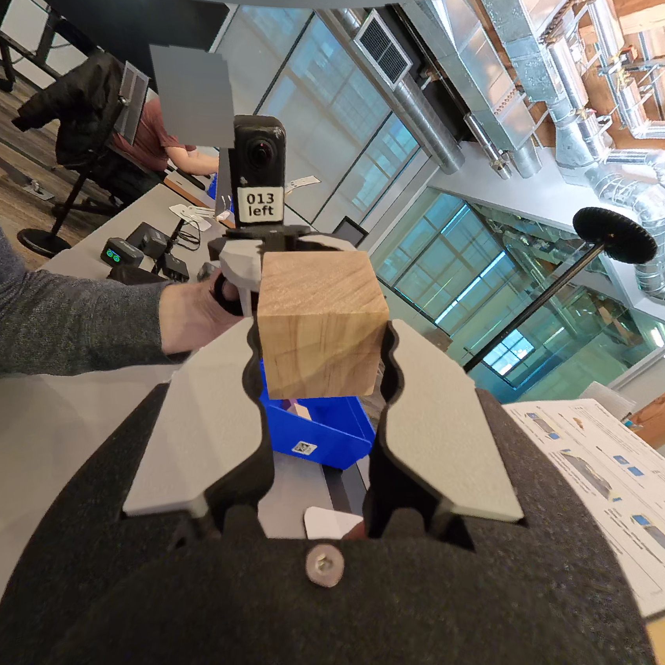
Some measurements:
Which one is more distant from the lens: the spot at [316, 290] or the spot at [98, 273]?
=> The spot at [98, 273] lies farther out.
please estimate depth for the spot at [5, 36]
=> Around 269.4 centimetres.
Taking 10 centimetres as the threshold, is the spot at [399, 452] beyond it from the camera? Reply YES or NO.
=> NO.
